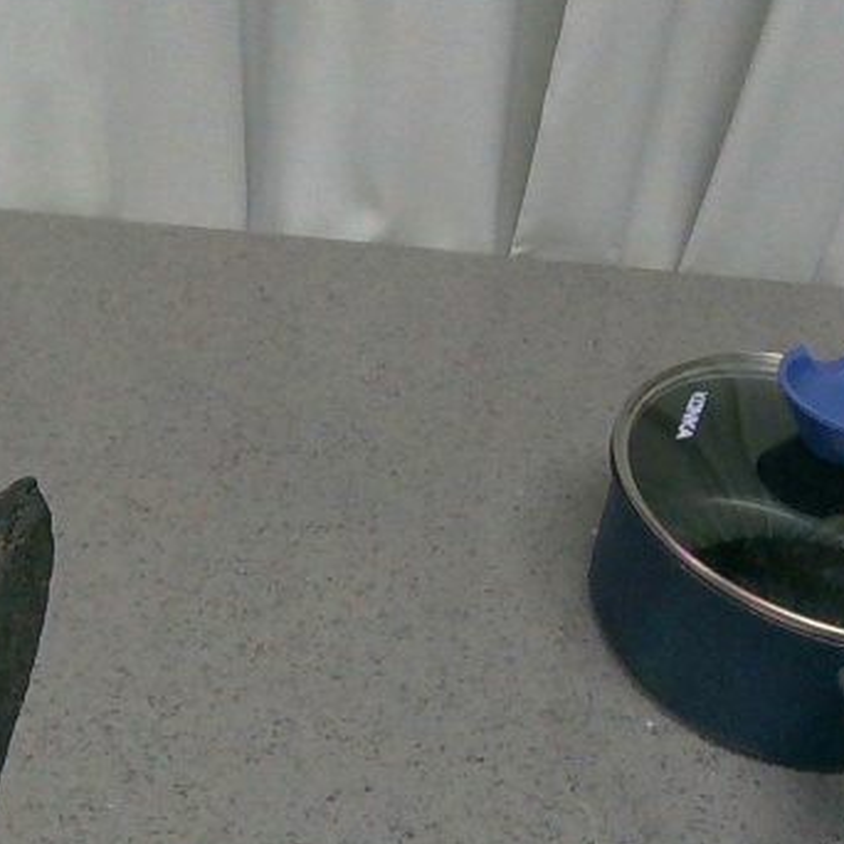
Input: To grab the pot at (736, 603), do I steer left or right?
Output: The lateral correction needed for the pot at (736, 603) is to the right.
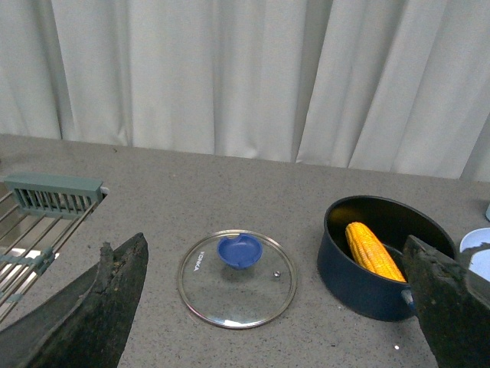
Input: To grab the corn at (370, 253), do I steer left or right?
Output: The lateral correction needed for the corn at (370, 253) is to the right.
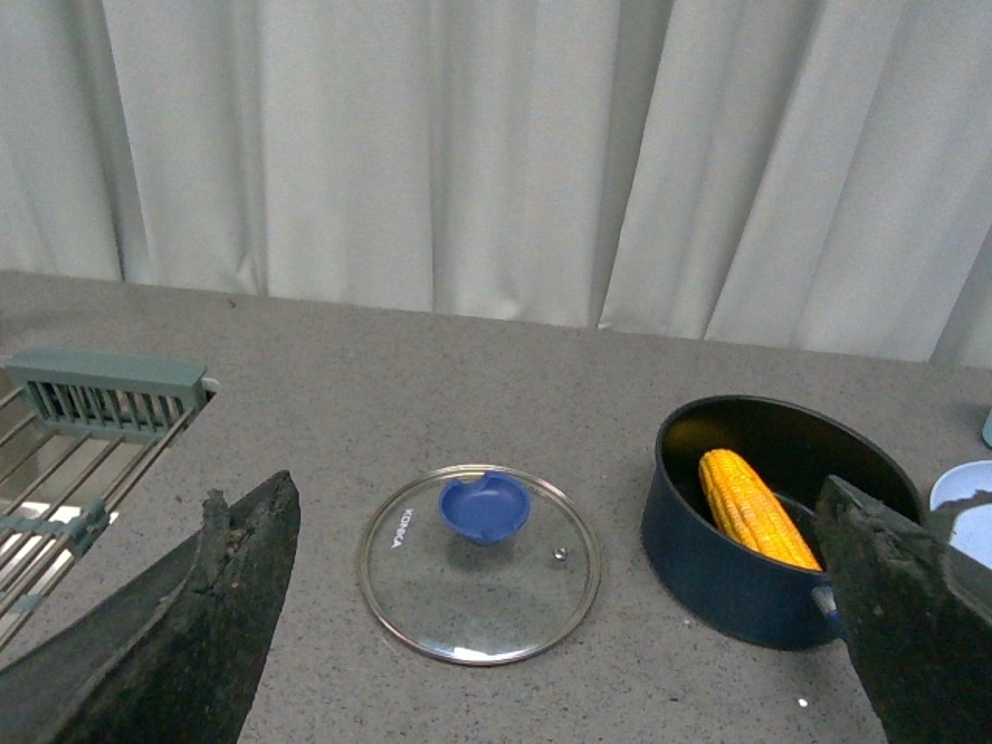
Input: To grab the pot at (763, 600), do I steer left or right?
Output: The lateral correction needed for the pot at (763, 600) is to the right.
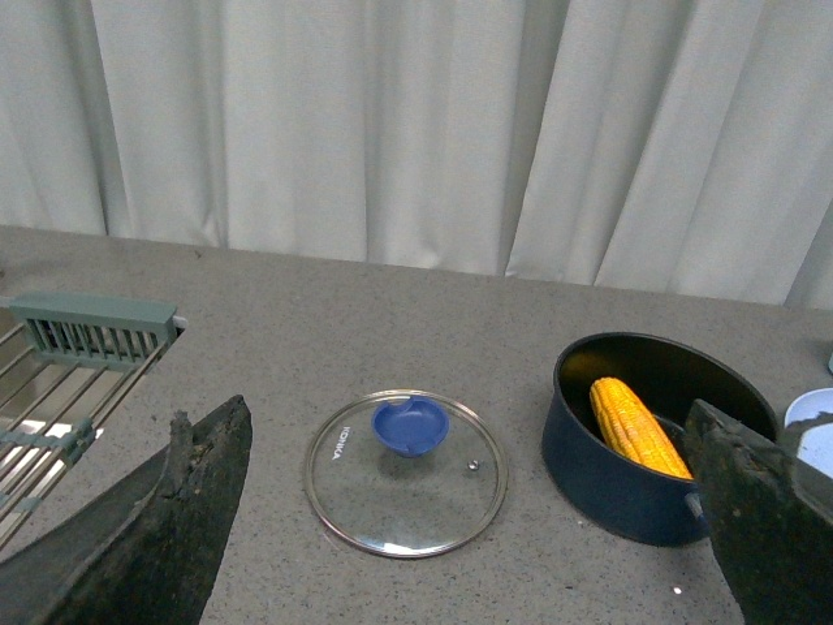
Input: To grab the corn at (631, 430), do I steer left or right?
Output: The lateral correction needed for the corn at (631, 430) is to the right.
